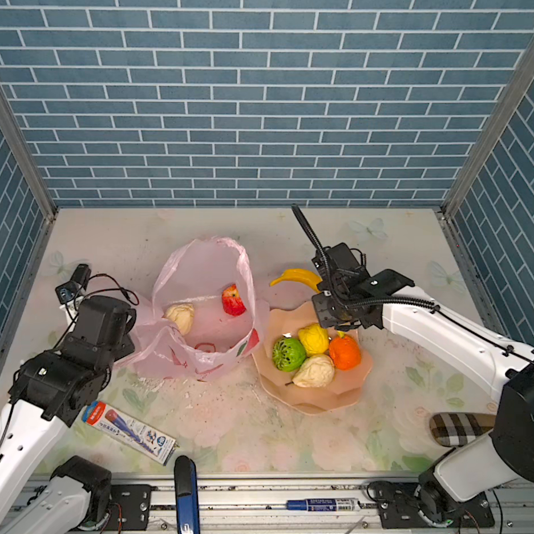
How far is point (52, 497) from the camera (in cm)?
59.8
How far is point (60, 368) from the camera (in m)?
0.505
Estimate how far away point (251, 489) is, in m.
0.785
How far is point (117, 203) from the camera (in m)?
1.262
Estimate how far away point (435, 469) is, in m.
0.656
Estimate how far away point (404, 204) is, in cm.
127.9
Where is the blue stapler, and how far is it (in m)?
(187, 514), 0.713 m
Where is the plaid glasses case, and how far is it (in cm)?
(448, 429), 81.1 cm
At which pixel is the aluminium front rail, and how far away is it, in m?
(316, 506), 0.744 m
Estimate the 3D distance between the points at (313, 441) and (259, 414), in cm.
11.8
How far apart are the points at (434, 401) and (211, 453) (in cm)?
47.5
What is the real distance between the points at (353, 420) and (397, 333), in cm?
34.7
